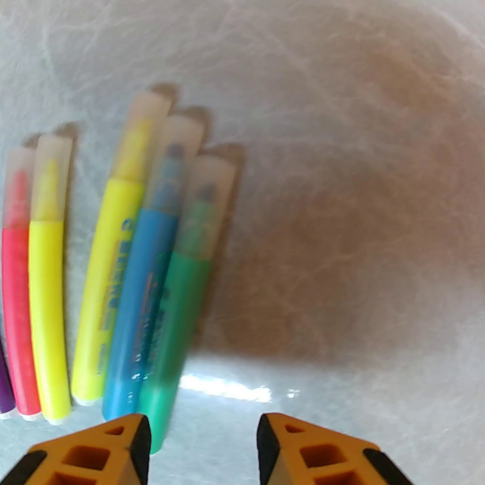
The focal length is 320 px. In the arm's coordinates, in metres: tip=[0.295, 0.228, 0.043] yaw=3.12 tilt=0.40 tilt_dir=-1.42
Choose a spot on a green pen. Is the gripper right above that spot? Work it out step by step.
Green pen: at (173, 322)
Going straight down, the gripper lands at: (207, 369)
Error right in the image ≈ -0.013 m
Error up in the image ≈ 0.025 m
Image right, in the arm's axes = (cos(yaw), sin(yaw)) = (cos(3.12), sin(3.12)) = (-1.000, 0.022)
Image up, in the arm's axes = (-sin(yaw), cos(yaw)) = (-0.022, -1.000)
Move = error right * image right + error up * image up = -0.013 * (-1.000, 0.022) + 0.025 * (-0.022, -1.000) = (0.012, -0.025) m
Goal = tip + move = (0.295, 0.228) + (0.012, -0.025) = (0.307, 0.203) m
Distance to move = sqrt(0.012^2 + (-0.025)^2) = 0.028 m
Lined up (within 0.02 m)? 0.028 >= 0.02, so no
